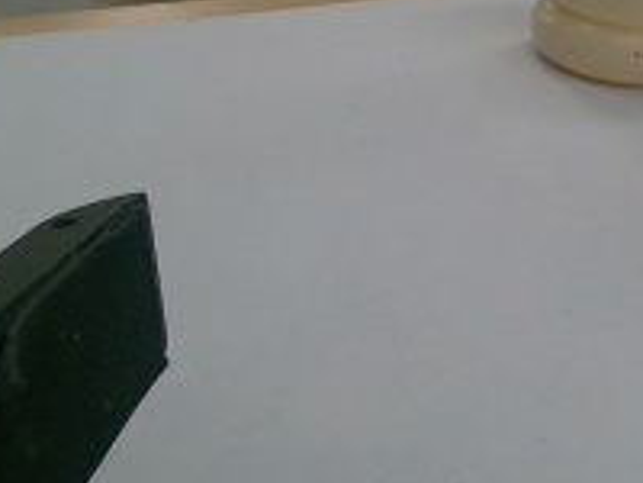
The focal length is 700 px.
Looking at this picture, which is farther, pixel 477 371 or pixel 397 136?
pixel 397 136

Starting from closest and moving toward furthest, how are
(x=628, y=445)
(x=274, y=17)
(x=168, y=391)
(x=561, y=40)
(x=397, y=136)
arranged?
1. (x=628, y=445)
2. (x=168, y=391)
3. (x=397, y=136)
4. (x=561, y=40)
5. (x=274, y=17)

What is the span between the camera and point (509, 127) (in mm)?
328

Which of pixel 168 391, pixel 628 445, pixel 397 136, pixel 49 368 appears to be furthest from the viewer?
pixel 397 136

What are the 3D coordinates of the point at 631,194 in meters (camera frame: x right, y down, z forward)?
(0.130, -0.019, 0.277)

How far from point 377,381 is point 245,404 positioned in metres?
0.036

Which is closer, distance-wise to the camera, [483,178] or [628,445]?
[628,445]

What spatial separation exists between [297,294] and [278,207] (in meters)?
0.052

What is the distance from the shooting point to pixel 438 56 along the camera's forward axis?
40.2 centimetres

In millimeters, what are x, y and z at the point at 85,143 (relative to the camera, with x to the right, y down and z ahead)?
(-99, -42, 314)

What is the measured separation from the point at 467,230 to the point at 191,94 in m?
0.167

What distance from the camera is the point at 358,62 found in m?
0.391

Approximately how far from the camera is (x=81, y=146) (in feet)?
1.019

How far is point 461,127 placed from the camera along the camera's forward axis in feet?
1.075

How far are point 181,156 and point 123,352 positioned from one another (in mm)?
229

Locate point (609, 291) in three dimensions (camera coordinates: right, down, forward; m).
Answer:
(0.098, 0.017, 0.227)

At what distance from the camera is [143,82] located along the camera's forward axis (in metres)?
0.368

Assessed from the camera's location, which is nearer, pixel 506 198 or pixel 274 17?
pixel 506 198

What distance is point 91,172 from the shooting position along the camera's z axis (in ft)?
0.965

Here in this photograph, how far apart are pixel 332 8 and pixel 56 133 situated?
22.1cm

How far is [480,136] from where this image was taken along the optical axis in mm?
319

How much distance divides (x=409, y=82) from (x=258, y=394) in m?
0.224

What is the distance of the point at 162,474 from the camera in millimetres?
177
